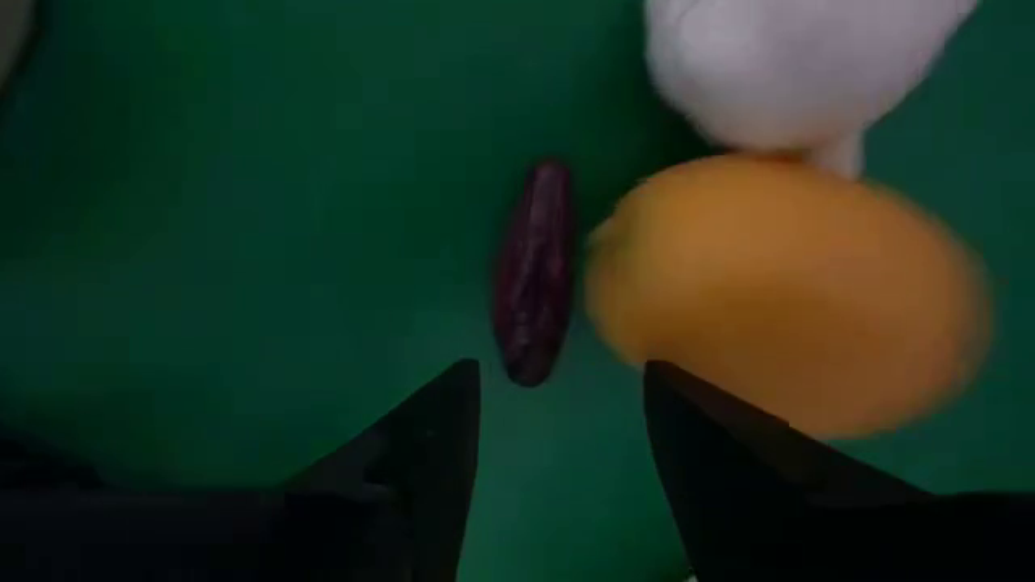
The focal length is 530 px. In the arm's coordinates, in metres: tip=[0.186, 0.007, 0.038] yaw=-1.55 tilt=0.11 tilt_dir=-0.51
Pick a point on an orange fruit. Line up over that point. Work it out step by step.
Orange fruit: pixel (783, 291)
Spot straight below the gripper: (556, 347)
Gap right in the picture ≈ 0.041 m
Gap up in the picture ≈ 0.021 m
Picture right, in the arm's axes = (cos(yaw), sin(yaw)) = (cos(-1.55), sin(-1.55)) = (0.021, -1.000)
Picture up, in the arm's axes = (-sin(yaw), cos(yaw)) = (1.000, 0.021)
Move = gap right × picture right + gap up × picture up = 0.041 × (0.021, -1.000) + 0.021 × (1.000, 0.021) = (0.022, -0.041) m
New position = tip + move = (0.186, 0.007) + (0.022, -0.041) = (0.208, -0.034) m
Length of the move = √(0.022² + (-0.041)²) = 0.047 m
Lined up before moving (within 0.02 m)? 0.047 ≥ 0.02, so no
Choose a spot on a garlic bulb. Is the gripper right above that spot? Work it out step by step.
Garlic bulb: pixel (794, 65)
Spot straight below the gripper: (556, 347)
Gap right in the picture ≈ 0.039 m
Gap up in the picture ≈ 0.063 m
Picture right, in the arm's axes = (cos(yaw), sin(yaw)) = (cos(-1.55), sin(-1.55)) = (0.021, -1.000)
Picture up, in the arm's axes = (-sin(yaw), cos(yaw)) = (1.000, 0.021)
Move = gap right × picture right + gap up × picture up = 0.039 × (0.021, -1.000) + 0.063 × (1.000, 0.021) = (0.064, -0.038) m
New position = tip + move = (0.186, 0.007) + (0.064, -0.038) = (0.250, -0.031) m
Length of the move = √(0.064² + (-0.038)²) = 0.074 m
Lined up (within 0.02 m)? 0.074 ≥ 0.02, so no
